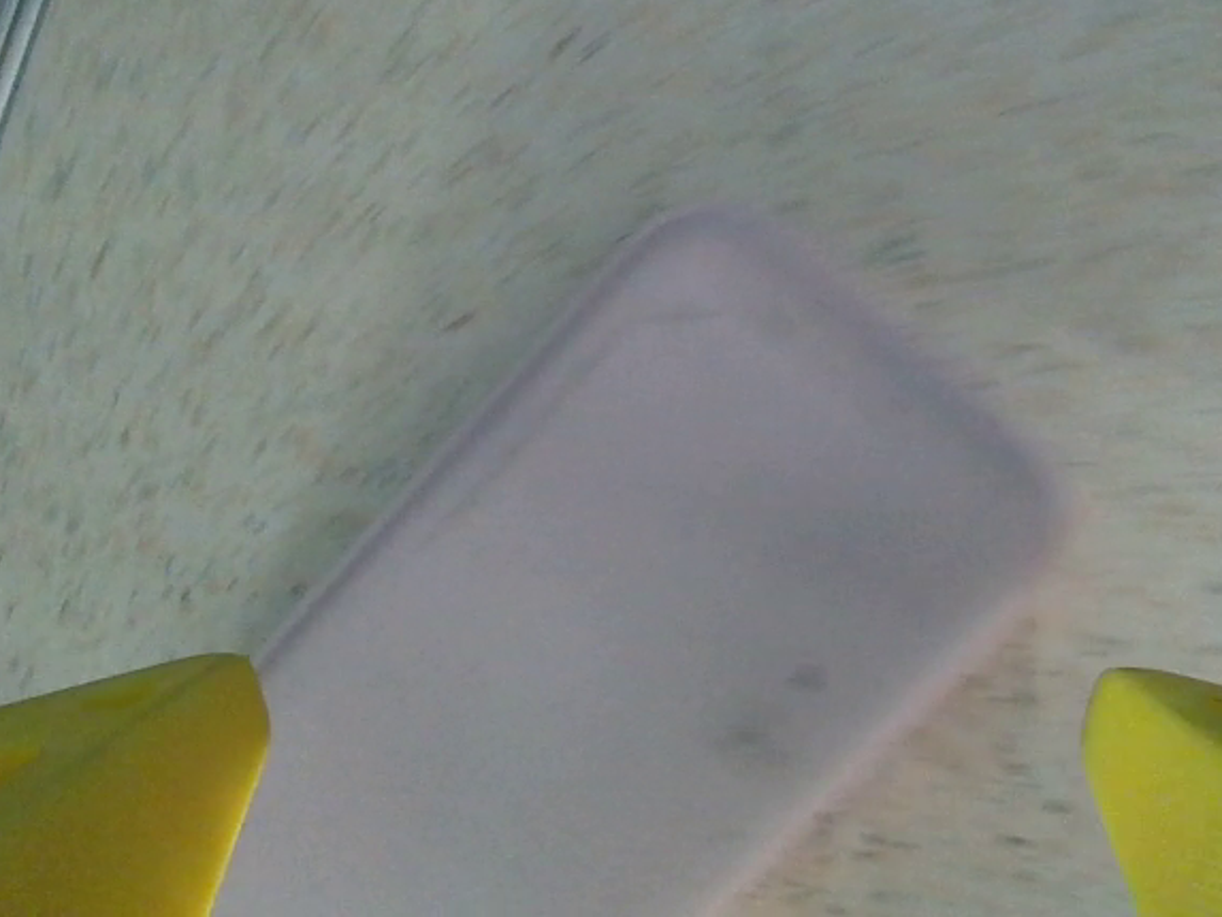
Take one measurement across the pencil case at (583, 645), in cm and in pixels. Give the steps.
Real size ≈ 10.3 cm
Opposite edges: (412, 488), (787, 833)
Size in the image = √((787 - 412)² + (833 - 488)²) = 510 px
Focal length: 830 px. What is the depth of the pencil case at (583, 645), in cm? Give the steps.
Depth = focal length × real size / size in the image = 830 × 10.3 / 510 = 16.8 cm
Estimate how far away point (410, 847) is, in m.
0.17
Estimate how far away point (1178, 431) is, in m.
0.15
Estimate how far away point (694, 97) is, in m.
0.17
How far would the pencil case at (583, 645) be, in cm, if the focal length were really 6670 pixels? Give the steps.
Depth = focal length × real size / size in the image = 6670 × 10.3 / 510 = 134.7 cm
